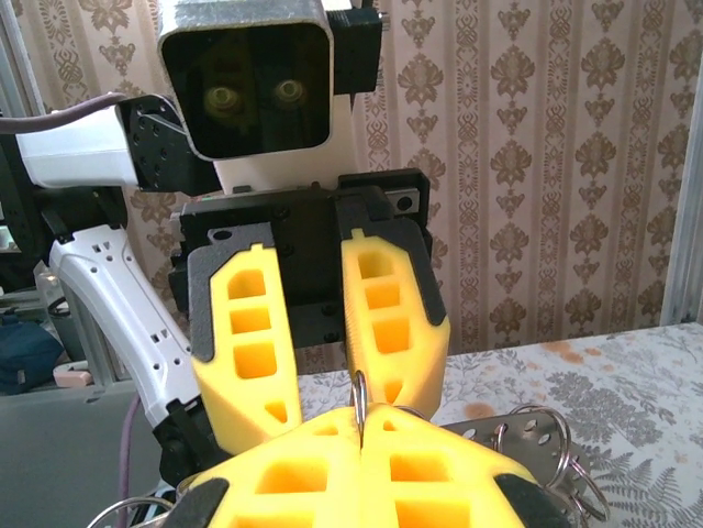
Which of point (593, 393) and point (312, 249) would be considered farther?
point (593, 393)

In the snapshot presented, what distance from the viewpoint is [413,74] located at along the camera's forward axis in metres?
0.63

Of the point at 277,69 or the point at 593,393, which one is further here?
the point at 593,393

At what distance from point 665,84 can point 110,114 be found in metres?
0.77

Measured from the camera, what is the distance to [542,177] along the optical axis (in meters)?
0.70

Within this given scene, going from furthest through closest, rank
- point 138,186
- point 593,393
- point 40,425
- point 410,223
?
point 40,425
point 593,393
point 138,186
point 410,223

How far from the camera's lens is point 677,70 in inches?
25.87

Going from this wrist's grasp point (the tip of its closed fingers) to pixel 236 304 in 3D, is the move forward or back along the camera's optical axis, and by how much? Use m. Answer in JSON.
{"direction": "forward", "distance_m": 0.026}

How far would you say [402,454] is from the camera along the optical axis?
0.07m

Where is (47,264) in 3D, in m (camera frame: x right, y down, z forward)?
(-0.289, 0.001, 0.400)

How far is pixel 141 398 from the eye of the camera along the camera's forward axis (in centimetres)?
42.2

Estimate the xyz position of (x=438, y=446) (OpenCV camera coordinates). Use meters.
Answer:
(0.014, 0.031, 0.072)

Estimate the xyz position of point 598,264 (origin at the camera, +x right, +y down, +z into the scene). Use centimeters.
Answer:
(43.1, 0.2, 75.5)

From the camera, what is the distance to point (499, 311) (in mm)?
768

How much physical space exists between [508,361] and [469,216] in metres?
0.24

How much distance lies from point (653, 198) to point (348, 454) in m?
0.84

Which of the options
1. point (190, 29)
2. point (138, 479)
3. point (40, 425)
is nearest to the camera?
point (190, 29)

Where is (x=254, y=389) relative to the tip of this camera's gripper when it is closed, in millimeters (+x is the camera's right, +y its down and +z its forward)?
(-26, -5, 11)

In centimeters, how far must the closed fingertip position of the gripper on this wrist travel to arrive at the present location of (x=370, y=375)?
1.7

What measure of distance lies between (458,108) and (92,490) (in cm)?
70.2

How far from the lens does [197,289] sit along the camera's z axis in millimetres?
123

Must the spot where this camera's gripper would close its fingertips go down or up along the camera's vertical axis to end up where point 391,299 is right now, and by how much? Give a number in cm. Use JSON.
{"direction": "up", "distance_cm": 2.5}

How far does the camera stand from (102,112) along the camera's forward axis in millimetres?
298

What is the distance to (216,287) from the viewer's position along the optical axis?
0.404 ft

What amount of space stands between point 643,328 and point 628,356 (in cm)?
20.6

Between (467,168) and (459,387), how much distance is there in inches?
13.25

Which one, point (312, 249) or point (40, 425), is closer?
point (312, 249)
